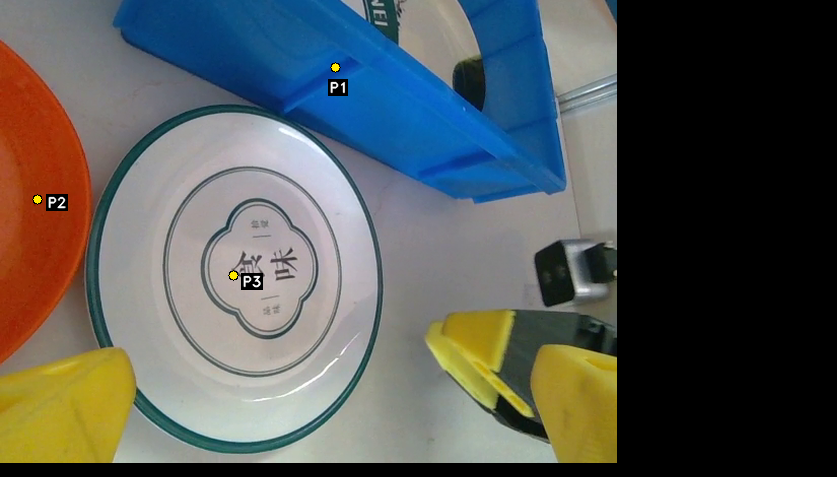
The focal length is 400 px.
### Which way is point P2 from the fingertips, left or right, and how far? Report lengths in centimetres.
11.4 centimeters left to line up with point P2.

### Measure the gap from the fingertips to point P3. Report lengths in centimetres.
12.9 centimeters from the fingertips.

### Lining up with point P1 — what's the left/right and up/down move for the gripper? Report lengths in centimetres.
Translate 0.2 centimeters right and 5.4 centimeters up.

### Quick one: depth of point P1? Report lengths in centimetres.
Maybe 20.1 centimeters.

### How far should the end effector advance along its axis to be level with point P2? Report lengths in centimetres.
7.2 centimeters or so.

